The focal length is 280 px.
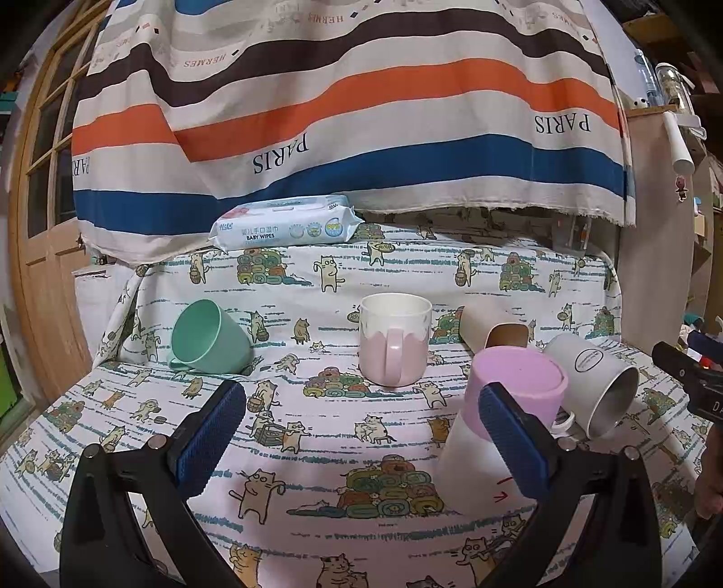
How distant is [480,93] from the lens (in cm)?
30.3

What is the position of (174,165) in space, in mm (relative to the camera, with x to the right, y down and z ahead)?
(-283, -207, 316)

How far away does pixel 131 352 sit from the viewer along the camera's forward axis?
33.9 cm

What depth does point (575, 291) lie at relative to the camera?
16.83 inches

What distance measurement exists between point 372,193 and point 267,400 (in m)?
0.35

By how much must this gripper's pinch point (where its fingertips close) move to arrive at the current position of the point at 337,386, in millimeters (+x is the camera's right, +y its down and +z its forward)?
(-27, 65, 190)

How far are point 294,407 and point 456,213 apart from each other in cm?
47.8

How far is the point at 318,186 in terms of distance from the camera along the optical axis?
438mm

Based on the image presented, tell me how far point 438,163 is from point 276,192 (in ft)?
0.91

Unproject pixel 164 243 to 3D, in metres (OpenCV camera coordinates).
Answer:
(-0.303, -0.091, 0.346)

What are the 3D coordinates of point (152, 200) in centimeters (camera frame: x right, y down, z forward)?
(-31.3, -15.4, 31.4)

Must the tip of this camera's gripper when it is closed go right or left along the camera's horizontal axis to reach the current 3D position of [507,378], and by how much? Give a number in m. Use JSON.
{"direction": "right", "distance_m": 0.084}

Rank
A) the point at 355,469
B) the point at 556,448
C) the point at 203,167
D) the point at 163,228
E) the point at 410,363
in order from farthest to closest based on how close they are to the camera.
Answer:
the point at 203,167 > the point at 163,228 > the point at 410,363 > the point at 355,469 > the point at 556,448

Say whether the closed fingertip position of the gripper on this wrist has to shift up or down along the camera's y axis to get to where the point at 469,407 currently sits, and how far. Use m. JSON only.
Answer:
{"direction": "down", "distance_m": 0.027}

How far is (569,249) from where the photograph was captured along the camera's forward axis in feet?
1.34

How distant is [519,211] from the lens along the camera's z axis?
21.40 inches

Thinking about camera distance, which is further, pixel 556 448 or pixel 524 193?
pixel 524 193

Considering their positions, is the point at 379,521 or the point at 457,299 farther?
the point at 457,299

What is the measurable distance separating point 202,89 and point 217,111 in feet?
0.23

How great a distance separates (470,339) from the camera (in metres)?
0.39

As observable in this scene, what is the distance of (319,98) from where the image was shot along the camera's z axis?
37.3cm

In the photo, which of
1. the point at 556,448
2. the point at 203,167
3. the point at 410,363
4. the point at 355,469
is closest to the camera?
the point at 556,448

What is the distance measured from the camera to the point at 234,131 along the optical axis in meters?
0.35

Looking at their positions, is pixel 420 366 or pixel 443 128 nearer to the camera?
pixel 420 366

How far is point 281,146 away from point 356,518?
1.690ft

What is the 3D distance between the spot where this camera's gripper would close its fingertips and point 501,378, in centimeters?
8.1

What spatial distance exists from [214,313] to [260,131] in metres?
0.30
